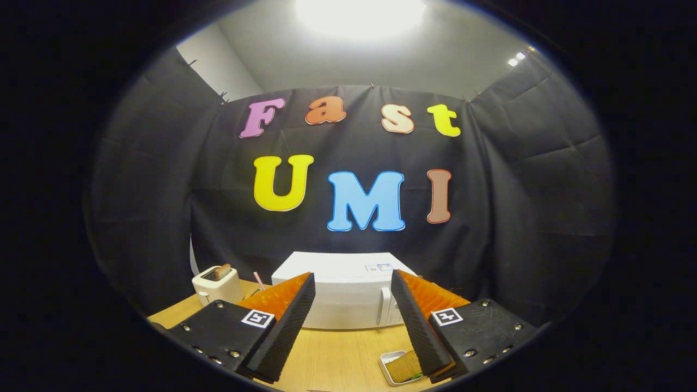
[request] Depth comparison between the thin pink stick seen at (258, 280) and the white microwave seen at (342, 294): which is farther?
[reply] That's the thin pink stick.
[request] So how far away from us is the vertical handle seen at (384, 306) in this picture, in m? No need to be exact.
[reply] I'd estimate 0.43m.
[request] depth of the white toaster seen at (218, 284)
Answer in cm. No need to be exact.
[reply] Roughly 41cm.
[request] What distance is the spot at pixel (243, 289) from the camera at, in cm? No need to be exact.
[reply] 67cm or so.
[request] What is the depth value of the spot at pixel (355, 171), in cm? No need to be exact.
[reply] Around 82cm.
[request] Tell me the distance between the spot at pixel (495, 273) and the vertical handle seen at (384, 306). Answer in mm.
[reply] Estimated: 658mm.
